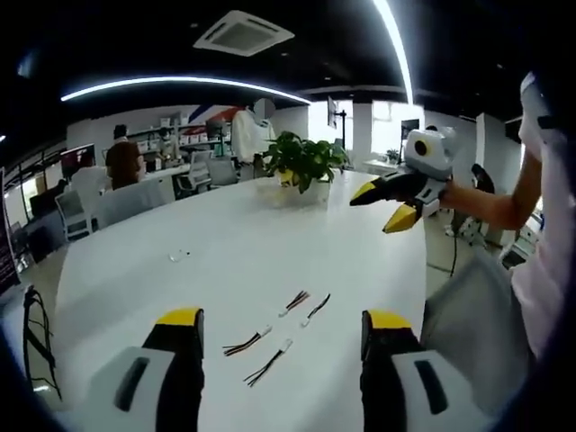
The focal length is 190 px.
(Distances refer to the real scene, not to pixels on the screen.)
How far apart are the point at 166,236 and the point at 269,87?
16.269 feet

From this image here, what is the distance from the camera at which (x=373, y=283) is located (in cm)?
38.4

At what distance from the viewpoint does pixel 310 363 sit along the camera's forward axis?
226 millimetres

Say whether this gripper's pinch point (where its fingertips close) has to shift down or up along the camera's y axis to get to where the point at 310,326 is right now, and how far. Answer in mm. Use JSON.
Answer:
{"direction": "down", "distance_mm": 127}

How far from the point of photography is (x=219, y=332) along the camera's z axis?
27.4 cm

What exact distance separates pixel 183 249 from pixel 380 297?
54.4 centimetres

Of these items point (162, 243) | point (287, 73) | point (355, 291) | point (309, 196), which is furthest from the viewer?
point (287, 73)

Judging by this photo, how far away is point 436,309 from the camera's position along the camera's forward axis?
0.849ft

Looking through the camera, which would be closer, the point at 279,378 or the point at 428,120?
the point at 279,378

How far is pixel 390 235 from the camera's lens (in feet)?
1.924

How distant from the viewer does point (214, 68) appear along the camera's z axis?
9.192ft

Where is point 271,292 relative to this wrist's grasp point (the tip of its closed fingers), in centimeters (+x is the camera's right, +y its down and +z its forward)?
(-3.0, 9.2, 24.8)

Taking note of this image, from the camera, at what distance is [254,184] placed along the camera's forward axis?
1.274 m

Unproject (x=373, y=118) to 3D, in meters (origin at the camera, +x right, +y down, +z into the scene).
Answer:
(2.303, -2.824, 4.172)

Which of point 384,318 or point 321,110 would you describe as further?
point 321,110

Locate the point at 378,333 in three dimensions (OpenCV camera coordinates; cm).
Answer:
(4.8, 5.8, 8.0)

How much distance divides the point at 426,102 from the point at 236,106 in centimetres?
545.4

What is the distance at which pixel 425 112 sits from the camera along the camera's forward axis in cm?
327.5

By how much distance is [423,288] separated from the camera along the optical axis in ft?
1.126

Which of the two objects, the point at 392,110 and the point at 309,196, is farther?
the point at 392,110

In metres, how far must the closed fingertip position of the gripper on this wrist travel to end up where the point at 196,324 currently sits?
0.061

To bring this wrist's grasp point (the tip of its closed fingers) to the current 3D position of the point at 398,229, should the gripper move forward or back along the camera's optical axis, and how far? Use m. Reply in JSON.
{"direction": "forward", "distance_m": 0.096}

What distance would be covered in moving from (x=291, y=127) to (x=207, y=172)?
163.18 inches

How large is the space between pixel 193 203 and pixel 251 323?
0.813 m

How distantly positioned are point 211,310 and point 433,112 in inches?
221.86

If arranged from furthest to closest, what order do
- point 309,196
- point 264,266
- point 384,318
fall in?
point 309,196, point 264,266, point 384,318

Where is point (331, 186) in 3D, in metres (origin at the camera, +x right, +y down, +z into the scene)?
(0.287, -0.238, 1.195)
